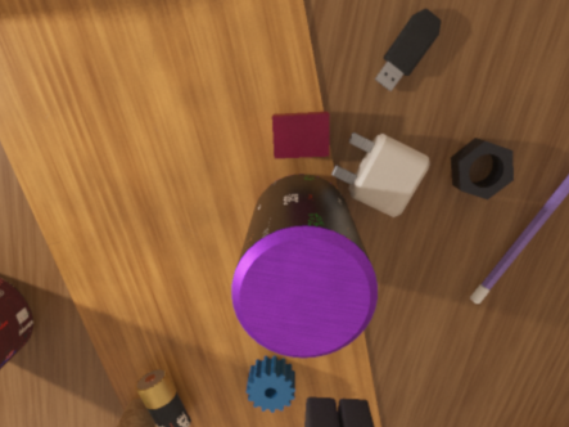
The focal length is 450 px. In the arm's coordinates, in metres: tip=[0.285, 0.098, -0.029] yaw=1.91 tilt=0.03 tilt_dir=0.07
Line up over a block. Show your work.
Block: at (301, 135)
Where the gripper would land: (325, 328)
Error right in the picture ~ -0.014 m
Error up in the picture ~ 0.072 m
Picture right, in the arm's axes = (cos(yaw), sin(yaw)) = (cos(1.91), sin(1.91)) = (-0.333, 0.943)
Picture up, in the arm's axes = (-sin(yaw), cos(yaw)) = (-0.943, -0.333)
Move = error right * picture right + error up * picture up = -0.014 * (-0.333, 0.943) + 0.072 * (-0.943, -0.333) = (-0.063, -0.037) m
Goal = tip + move = (0.285, 0.098) + (-0.063, -0.037) = (0.222, 0.061) m
Distance to move = sqrt((-0.063)**2 + (-0.037)**2) = 0.073 m
Lined up to begin with (within 0.02 m)? 0.073 >= 0.02, so no
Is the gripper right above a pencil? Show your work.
Pencil: at (538, 220)
Where the gripper would land: (325, 328)
Error right in the picture ~ 0.148 m
Error up in the picture ~ 0.022 m
Picture right, in the arm's axes = (cos(yaw), sin(yaw)) = (cos(1.91), sin(1.91)) = (-0.333, 0.943)
Picture up, in the arm's axes = (-sin(yaw), cos(yaw)) = (-0.943, -0.333)
Move = error right * picture right + error up * picture up = 0.148 * (-0.333, 0.943) + 0.022 * (-0.943, -0.333) = (-0.070, 0.132) m
Goal = tip + move = (0.285, 0.098) + (-0.070, 0.132) = (0.215, 0.230) m
Distance to move = sqrt((-0.070)**2 + 0.132**2) = 0.149 m
Lined up (within 0.02 m)? 0.149 >= 0.02, so no
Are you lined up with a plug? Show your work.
Plug: at (384, 174)
Where the gripper would land: (325, 328)
Error right in the picture ~ 0.038 m
Error up in the picture ~ 0.051 m
Picture right, in the arm's axes = (cos(yaw), sin(yaw)) = (cos(1.91), sin(1.91)) = (-0.333, 0.943)
Picture up, in the arm's axes = (-sin(yaw), cos(yaw)) = (-0.943, -0.333)
Move = error right * picture right + error up * picture up = 0.038 * (-0.333, 0.943) + 0.051 * (-0.943, -0.333) = (-0.061, 0.019) m
Goal = tip + move = (0.285, 0.098) + (-0.061, 0.019) = (0.224, 0.117) m
Distance to move = sqrt((-0.061)**2 + 0.019**2) = 0.064 m
Lined up (within 0.02 m)? 0.064 >= 0.02, so no
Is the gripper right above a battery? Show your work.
Battery: at (163, 403)
Where the gripper would land: (325, 328)
Error right in the picture ~ -0.109 m
Error up in the picture ~ -0.130 m
Picture right, in the arm's axes = (cos(yaw), sin(yaw)) = (cos(1.91), sin(1.91)) = (-0.333, 0.943)
Picture up, in the arm's axes = (-sin(yaw), cos(yaw)) = (-0.943, -0.333)
Move = error right * picture right + error up * picture up = -0.109 * (-0.333, 0.943) + (-0.130) * (-0.943, -0.333) = (0.159, -0.059) m
Goal = tip + move = (0.285, 0.098) + (0.159, -0.059) = (0.444, 0.039) m
Distance to move = sqrt(0.159**2 + (-0.059)**2) = 0.170 m
Lined up (within 0.02 m)? 0.170 >= 0.02, so no
